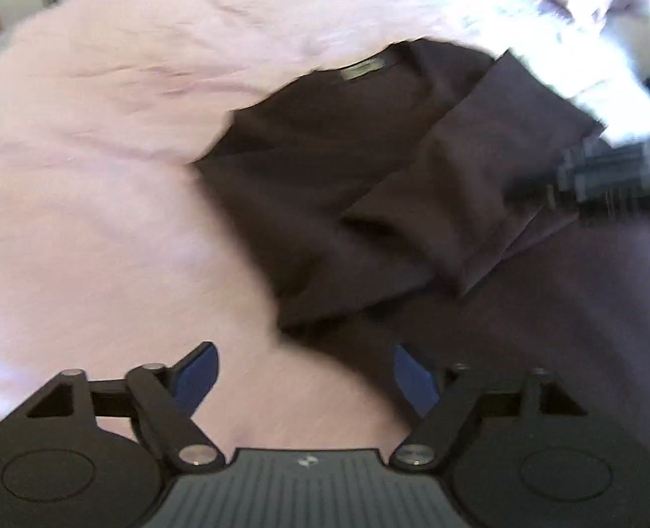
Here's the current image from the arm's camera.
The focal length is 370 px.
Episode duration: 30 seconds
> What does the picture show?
A dark brown garment lies partly folded on a pale pink sheet, with a black gripper with blue tips in the foreground.
> how far between the pink sheet at (81, 180) and the spot at pixel (600, 97)
I need it in meters.
The direct distance between the pink sheet at (81, 180) and the spot at pixel (600, 97) works out to 0.839 meters.
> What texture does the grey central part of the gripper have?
Ridged, with parallel grooves
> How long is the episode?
30 seconds
